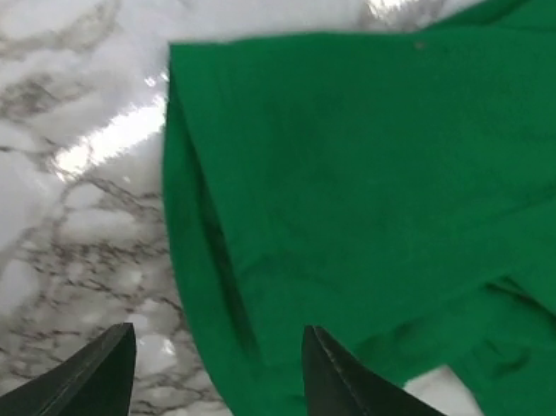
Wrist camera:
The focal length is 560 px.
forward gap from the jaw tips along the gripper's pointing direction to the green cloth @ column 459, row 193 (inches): 3.1
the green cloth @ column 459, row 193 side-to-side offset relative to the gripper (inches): right 3.6
